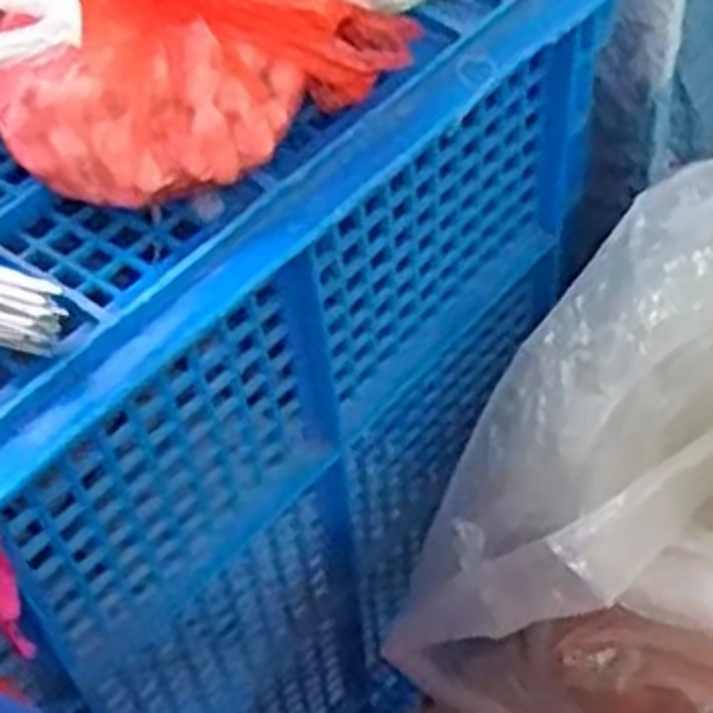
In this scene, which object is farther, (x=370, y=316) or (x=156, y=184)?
(x=370, y=316)

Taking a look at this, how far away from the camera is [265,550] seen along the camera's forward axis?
63.4cm

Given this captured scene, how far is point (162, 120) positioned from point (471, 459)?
23.6 cm

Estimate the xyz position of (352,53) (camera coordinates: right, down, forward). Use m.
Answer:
(-0.001, -0.123, 0.540)

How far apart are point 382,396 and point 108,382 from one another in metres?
0.207

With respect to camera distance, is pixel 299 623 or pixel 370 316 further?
pixel 299 623

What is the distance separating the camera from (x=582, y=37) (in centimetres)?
62.1

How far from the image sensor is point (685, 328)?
0.608 meters

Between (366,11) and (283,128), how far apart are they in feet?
0.198

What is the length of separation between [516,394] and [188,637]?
202 mm

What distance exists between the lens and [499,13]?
0.589 metres

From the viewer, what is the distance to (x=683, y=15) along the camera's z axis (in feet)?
2.220

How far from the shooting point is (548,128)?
65.6 centimetres

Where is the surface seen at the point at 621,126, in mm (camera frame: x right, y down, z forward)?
(152, -129, 734)

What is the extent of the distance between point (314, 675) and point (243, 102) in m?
0.404

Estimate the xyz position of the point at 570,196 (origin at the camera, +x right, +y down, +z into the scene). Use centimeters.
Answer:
(12.1, -8.8, 71.9)

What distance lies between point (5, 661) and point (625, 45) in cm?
45.6

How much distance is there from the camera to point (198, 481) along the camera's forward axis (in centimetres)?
56.3

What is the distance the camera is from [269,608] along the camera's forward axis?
672 millimetres

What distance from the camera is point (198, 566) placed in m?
0.588

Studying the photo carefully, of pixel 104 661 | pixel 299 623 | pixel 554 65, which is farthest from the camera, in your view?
pixel 299 623

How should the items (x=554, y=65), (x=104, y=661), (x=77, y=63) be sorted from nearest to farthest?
(x=77, y=63) → (x=104, y=661) → (x=554, y=65)

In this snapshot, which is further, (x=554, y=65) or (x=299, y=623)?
(x=299, y=623)
